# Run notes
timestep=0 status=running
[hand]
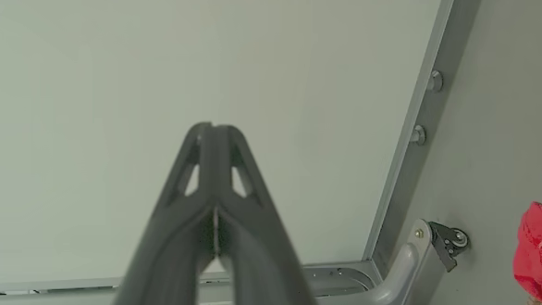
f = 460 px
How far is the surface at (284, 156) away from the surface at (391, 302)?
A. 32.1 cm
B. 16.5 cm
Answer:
A
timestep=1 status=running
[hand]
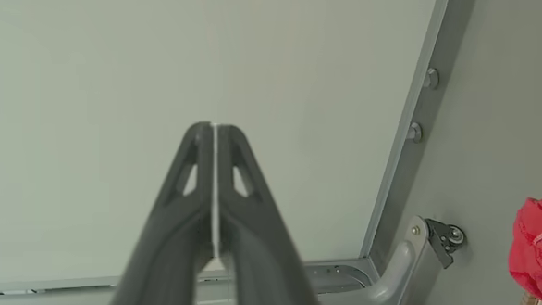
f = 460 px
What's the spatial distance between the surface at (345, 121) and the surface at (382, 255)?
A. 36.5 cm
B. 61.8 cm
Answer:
A
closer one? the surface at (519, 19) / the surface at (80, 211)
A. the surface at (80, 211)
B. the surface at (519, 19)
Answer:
B
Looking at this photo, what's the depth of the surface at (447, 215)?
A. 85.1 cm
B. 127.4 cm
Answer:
A
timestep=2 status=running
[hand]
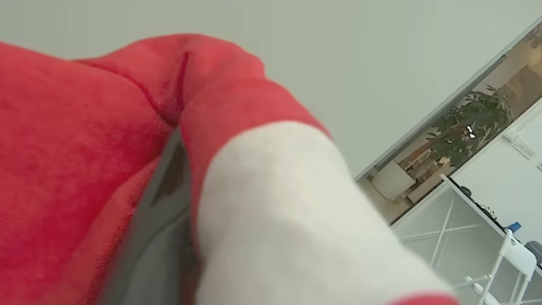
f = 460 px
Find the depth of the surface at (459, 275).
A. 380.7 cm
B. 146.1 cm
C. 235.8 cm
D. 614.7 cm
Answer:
A
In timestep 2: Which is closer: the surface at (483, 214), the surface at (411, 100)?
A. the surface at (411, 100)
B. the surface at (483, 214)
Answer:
A
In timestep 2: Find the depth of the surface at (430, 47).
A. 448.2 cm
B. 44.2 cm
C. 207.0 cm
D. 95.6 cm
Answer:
D
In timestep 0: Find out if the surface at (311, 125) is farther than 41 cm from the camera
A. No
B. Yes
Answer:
B
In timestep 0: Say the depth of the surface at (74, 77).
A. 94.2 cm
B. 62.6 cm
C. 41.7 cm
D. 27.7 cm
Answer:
B
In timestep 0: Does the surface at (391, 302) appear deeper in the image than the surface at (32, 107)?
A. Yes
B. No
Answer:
A
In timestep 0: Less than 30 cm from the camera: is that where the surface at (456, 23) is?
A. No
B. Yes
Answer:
A
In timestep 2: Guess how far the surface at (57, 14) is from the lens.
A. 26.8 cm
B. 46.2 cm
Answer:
B
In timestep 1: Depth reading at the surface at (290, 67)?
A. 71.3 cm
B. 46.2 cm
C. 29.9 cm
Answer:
A
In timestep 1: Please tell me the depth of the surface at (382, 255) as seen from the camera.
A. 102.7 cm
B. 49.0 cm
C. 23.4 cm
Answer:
A
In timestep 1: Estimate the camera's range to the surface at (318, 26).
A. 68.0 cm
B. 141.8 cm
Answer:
A
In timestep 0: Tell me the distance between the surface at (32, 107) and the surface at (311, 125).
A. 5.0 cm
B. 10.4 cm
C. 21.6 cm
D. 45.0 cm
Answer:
D
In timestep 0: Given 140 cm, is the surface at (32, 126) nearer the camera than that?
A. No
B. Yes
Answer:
B
